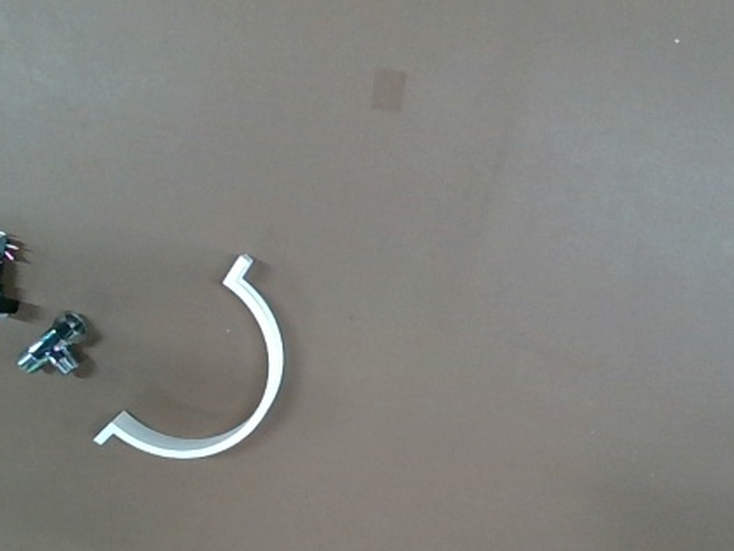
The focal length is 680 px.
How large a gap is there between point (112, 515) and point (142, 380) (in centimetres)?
12.4

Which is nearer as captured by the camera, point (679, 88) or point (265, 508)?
point (679, 88)

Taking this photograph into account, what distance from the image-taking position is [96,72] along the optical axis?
52.4 cm

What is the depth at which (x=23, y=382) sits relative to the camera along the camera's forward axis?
0.55 m

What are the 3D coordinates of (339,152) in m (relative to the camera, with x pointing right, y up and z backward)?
(-0.021, 0.092, -0.525)

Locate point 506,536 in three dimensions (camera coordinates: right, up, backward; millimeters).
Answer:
(118, -220, -552)

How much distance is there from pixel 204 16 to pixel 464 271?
0.891 feet

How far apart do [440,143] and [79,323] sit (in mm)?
317

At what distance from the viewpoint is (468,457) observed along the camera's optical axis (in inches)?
21.51

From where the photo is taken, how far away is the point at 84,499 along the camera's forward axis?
1.837 ft

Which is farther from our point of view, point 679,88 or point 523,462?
point 523,462

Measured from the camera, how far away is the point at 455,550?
555 mm

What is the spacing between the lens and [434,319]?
0.54 metres

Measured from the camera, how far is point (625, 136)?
516 mm

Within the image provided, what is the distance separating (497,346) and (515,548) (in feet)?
0.58

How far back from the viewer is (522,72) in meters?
0.51

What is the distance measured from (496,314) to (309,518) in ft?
0.76

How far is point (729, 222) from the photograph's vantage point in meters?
0.52

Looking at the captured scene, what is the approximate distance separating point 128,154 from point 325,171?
0.15 metres

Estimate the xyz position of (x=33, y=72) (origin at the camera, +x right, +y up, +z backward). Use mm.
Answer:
(-252, 153, -526)

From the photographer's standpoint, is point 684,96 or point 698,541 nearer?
point 684,96
